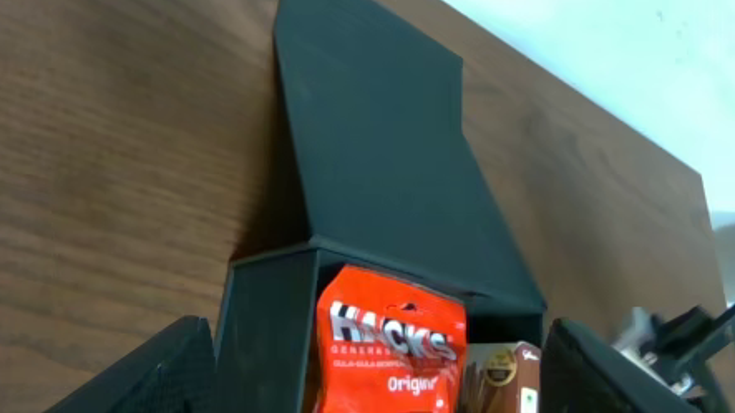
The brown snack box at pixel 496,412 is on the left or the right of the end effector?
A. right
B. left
A

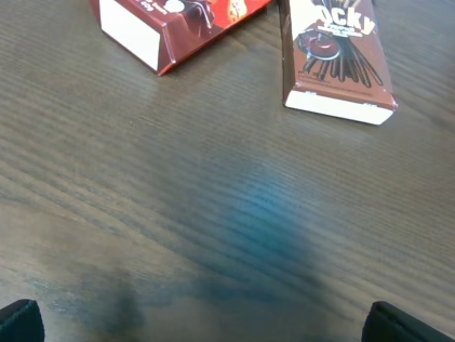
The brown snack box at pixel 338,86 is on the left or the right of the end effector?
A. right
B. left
A

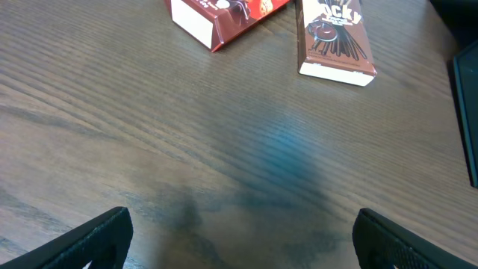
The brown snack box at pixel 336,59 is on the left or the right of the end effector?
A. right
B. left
A

